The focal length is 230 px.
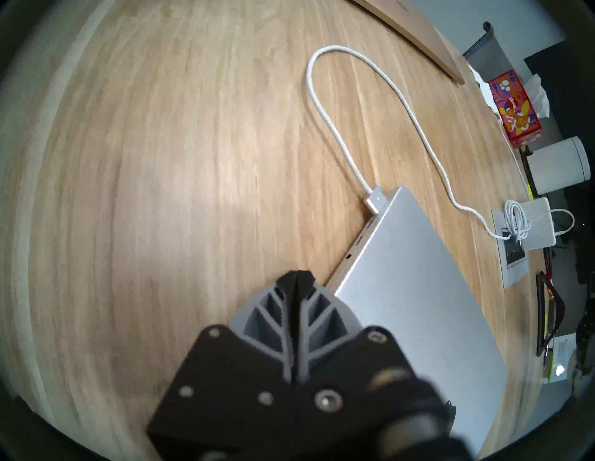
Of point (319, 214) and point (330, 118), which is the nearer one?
point (319, 214)

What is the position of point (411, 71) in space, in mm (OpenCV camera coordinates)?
(148, -202, 257)

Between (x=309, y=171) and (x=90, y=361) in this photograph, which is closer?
(x=90, y=361)

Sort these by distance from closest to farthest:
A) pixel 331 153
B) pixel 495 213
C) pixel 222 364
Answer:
pixel 222 364 → pixel 331 153 → pixel 495 213

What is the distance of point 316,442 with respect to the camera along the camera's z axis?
40mm

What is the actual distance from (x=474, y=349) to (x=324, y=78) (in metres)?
0.257

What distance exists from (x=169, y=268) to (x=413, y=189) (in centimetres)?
19.5

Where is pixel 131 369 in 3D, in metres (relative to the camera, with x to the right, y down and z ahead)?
(-0.065, 0.056, 0.075)

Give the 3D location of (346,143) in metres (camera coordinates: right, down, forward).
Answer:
(0.037, -0.062, 0.160)

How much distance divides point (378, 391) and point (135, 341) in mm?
88

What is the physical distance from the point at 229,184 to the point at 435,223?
7.43 inches

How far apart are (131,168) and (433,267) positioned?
0.184 m

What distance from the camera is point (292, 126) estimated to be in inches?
5.45

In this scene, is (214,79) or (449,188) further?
(449,188)

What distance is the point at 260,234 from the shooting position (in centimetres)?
11.4

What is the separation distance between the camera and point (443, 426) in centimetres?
3.9

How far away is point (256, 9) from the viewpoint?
0.146 meters

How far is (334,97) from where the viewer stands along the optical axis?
6.51 inches

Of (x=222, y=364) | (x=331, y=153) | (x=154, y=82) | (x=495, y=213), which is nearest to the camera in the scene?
(x=222, y=364)

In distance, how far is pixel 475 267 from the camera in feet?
0.770

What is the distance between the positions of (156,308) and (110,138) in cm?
7.7

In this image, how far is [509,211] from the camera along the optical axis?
331 mm

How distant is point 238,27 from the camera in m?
0.134
